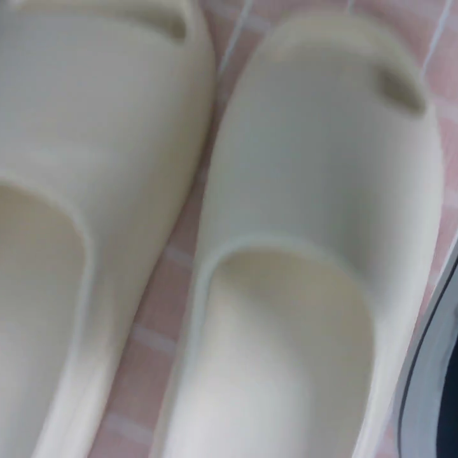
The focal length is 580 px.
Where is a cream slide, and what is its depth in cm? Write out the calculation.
Location: (320, 214)
Opposite edges: (200, 226), (428, 272)
Apparent size = √((428 - 200)² + (272 - 226)²) = 233 px
Actual size ≈ 9.5 cm
Distance = focal length · actual size / apparent size = 580 · 9.5 / 233 = 23.6 cm
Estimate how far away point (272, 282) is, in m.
0.263
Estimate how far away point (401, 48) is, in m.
0.282
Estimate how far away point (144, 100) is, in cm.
23.8
